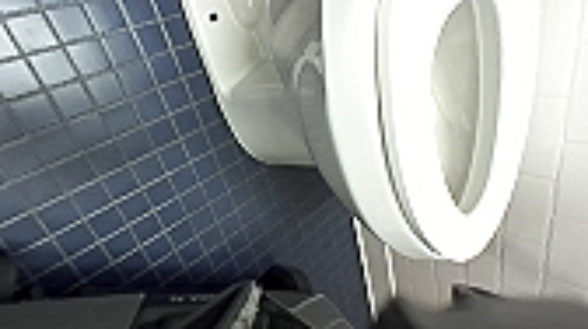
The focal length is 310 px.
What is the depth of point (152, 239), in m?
0.61
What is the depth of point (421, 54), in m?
0.30
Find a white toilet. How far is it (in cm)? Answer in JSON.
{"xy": [376, 89], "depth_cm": 28.9}
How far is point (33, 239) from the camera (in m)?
0.49
